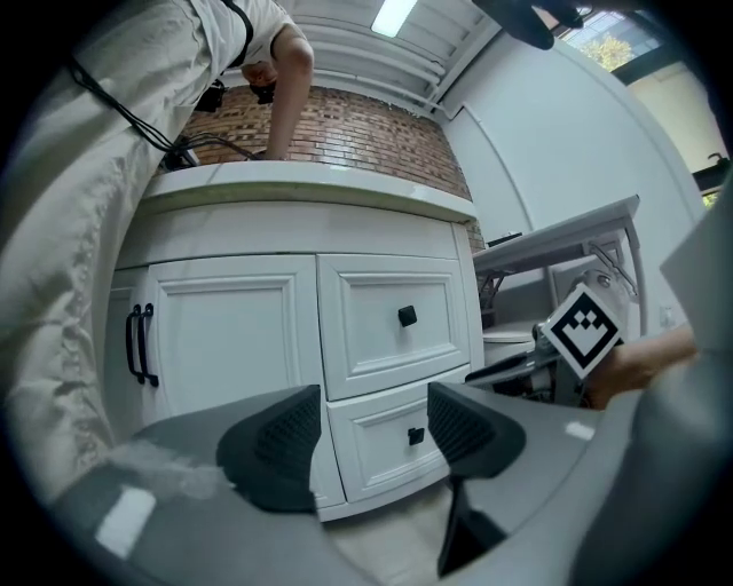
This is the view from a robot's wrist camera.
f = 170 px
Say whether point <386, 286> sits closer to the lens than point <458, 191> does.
Yes.
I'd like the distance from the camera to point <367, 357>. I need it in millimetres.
260
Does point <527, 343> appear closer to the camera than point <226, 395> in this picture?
No.
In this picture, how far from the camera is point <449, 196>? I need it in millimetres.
325
